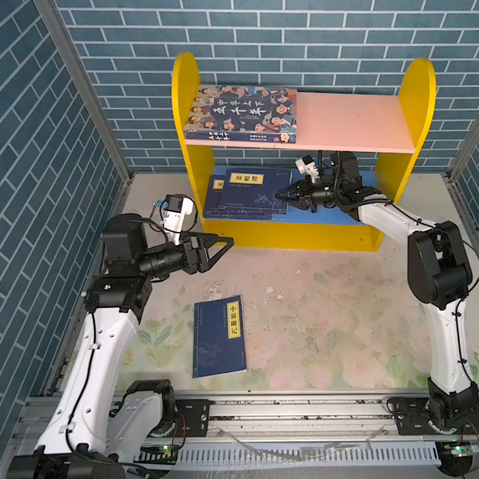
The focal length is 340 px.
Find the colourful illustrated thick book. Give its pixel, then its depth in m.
(227, 113), 0.759 m
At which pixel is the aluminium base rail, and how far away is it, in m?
(216, 429), 0.737 m
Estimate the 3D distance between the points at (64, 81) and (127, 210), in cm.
42.4
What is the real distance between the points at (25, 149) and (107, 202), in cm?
41.0
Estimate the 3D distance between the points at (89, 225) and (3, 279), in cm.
35.6
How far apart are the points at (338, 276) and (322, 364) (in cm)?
24.5
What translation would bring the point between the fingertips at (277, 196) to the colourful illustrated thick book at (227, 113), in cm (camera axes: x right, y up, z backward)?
-10.9, 17.8, 16.6
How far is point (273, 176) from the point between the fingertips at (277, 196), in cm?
6.1
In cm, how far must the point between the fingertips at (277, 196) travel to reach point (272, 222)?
7.4
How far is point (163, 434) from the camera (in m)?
0.717
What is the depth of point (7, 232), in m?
0.723
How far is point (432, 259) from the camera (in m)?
0.588
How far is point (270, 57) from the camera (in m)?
0.951
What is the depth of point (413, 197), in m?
1.190
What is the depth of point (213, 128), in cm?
72.0
